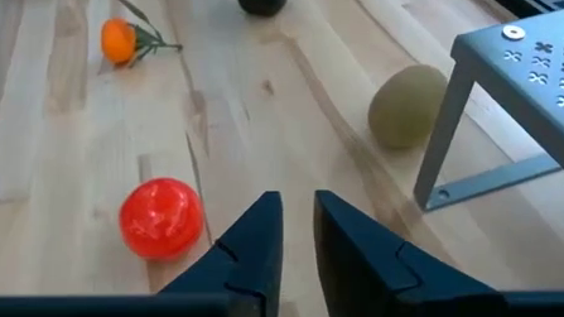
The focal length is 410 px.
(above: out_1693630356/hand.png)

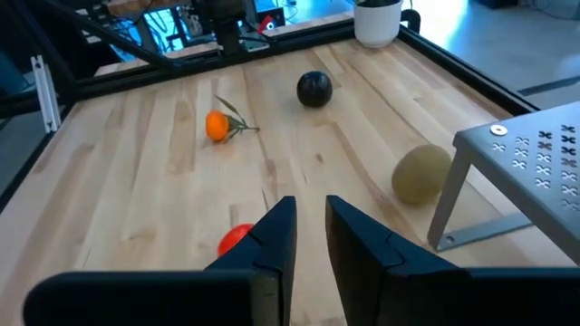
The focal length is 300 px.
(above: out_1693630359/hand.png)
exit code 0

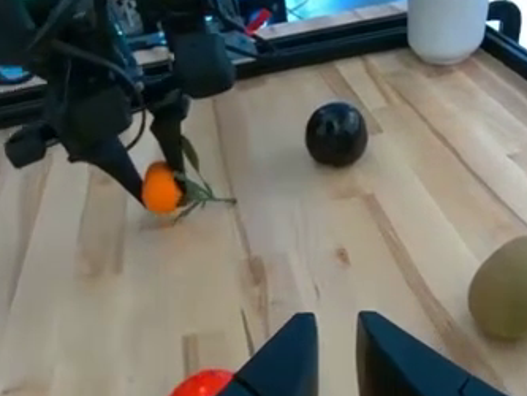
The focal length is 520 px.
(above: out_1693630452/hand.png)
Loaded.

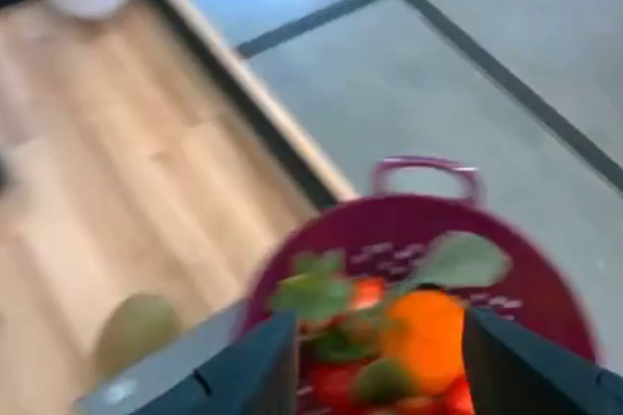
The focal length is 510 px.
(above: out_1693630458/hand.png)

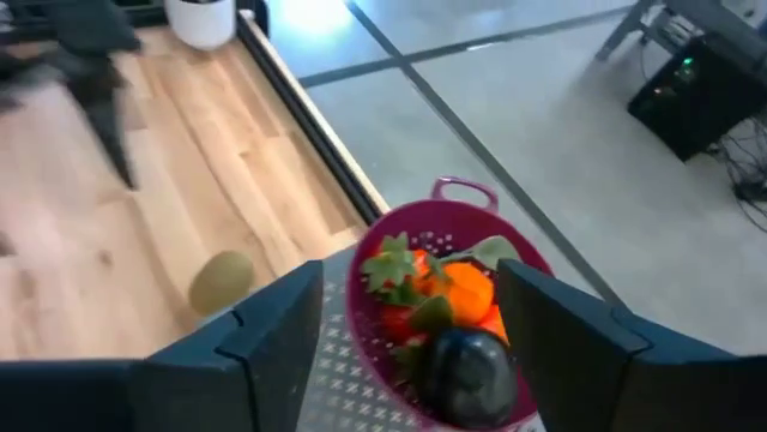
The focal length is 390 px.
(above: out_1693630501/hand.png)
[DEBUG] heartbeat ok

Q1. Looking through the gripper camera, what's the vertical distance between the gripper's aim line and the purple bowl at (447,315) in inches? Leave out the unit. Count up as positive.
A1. -3.5

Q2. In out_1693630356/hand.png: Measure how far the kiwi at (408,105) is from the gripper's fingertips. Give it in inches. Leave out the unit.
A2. 8.5

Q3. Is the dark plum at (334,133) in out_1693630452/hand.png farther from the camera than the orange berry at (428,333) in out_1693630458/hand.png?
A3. yes

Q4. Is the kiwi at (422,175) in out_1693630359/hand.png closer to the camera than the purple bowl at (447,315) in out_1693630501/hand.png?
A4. no

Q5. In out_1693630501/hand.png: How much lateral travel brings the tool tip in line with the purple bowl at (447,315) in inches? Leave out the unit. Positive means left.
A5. -1.2

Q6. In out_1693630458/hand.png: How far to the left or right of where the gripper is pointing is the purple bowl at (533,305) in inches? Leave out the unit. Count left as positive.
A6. -3.1

